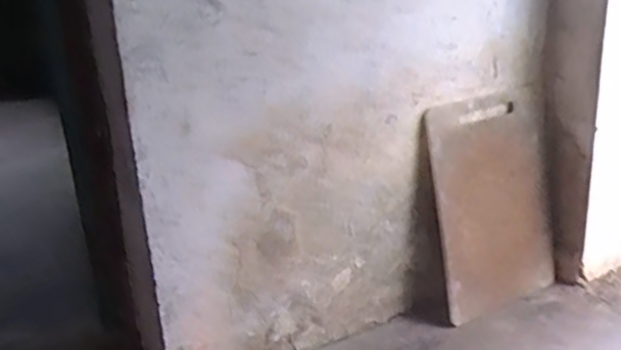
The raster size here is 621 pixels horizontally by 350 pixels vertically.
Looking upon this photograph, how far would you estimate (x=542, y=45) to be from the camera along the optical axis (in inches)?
49.93

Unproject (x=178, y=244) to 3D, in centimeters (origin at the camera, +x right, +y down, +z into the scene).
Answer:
(-20.3, 10.6, 103.2)

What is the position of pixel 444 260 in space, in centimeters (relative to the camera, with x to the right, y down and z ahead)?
(24.4, 15.5, 121.9)

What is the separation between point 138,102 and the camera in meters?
0.901

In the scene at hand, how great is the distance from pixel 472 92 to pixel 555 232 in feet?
1.111

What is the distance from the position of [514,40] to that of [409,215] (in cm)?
37.5

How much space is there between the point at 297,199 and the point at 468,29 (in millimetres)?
421

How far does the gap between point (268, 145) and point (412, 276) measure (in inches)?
15.79

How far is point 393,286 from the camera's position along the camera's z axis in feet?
4.086

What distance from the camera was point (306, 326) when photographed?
3.868ft

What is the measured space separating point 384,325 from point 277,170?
38.1cm

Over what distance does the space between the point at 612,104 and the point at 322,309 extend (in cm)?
64.3

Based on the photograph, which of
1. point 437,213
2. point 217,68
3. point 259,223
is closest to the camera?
point 217,68

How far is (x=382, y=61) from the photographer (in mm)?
1110

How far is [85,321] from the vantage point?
1352mm

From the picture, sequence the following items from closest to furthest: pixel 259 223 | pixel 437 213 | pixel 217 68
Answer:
pixel 217 68
pixel 259 223
pixel 437 213

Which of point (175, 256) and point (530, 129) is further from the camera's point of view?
point (530, 129)

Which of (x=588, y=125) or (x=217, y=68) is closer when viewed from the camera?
(x=217, y=68)

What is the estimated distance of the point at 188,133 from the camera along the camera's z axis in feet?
3.128

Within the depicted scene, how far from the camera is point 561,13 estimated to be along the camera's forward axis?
1.242 metres

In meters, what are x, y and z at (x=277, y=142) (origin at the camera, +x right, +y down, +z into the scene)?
(-0.052, -0.051, 1.060)

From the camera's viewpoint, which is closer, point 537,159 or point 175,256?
point 175,256

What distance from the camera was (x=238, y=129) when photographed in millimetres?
1016
